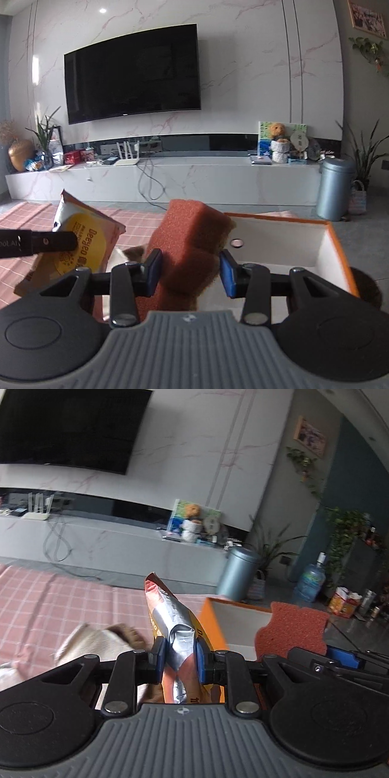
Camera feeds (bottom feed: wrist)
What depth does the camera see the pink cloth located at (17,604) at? 0.38m.
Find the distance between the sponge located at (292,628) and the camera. 0.19m.
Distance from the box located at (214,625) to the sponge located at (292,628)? 0.20m.
